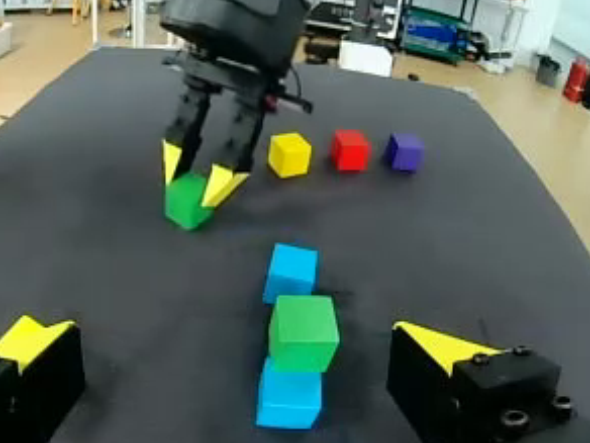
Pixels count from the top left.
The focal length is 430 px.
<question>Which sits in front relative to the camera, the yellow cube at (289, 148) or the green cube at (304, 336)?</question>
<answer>the green cube</answer>
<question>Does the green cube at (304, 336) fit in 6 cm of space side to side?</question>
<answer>yes</answer>
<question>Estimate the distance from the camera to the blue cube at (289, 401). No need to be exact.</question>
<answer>19 cm</answer>
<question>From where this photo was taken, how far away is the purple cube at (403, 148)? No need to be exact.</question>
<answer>44 cm</answer>
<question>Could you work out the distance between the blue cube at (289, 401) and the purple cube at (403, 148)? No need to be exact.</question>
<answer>32 cm</answer>
